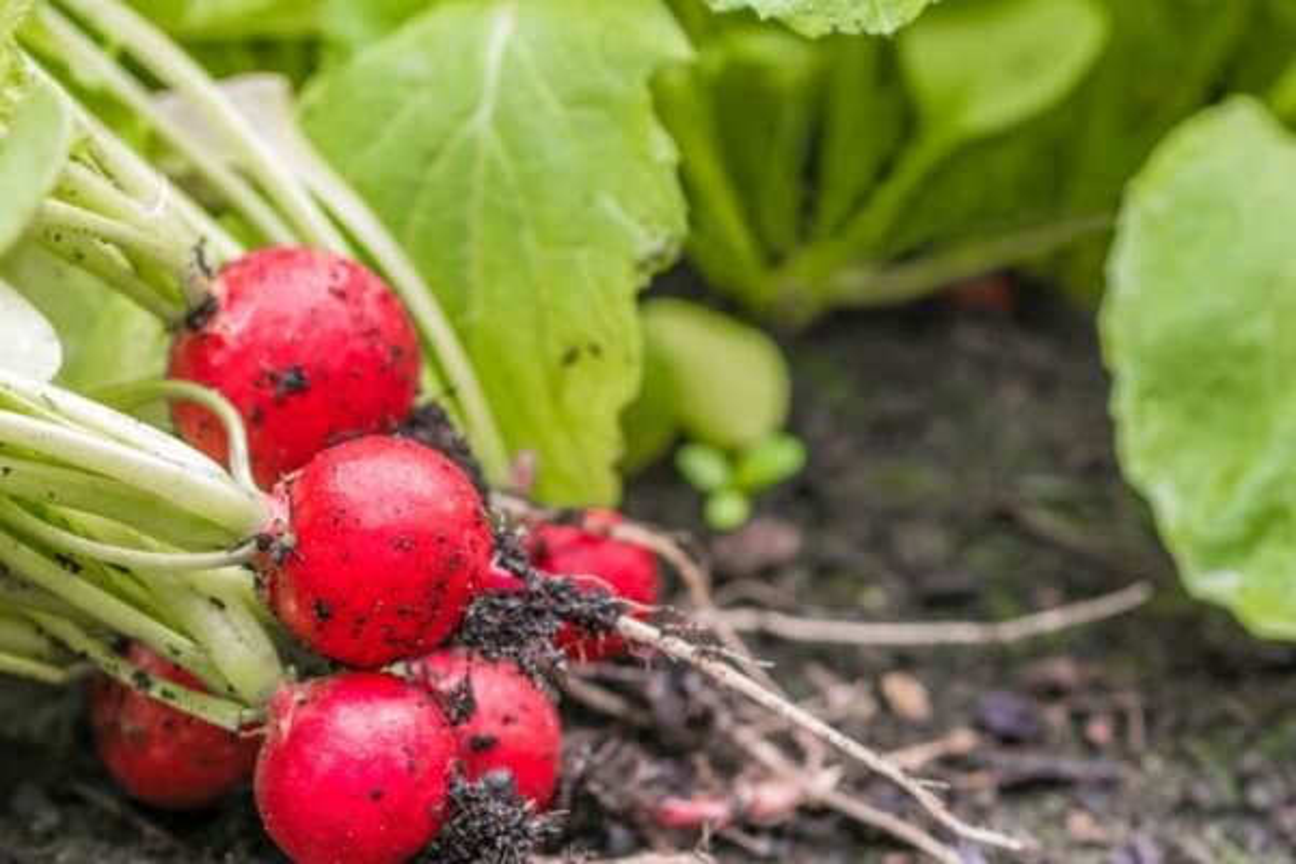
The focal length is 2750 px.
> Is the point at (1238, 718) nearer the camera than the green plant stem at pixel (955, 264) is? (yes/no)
Yes.
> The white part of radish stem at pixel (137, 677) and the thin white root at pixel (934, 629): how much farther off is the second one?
~0.076 m.
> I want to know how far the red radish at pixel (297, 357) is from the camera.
~0.327 m.
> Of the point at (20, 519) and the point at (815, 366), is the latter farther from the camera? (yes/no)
Yes.
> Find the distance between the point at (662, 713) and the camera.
~0.357 m.
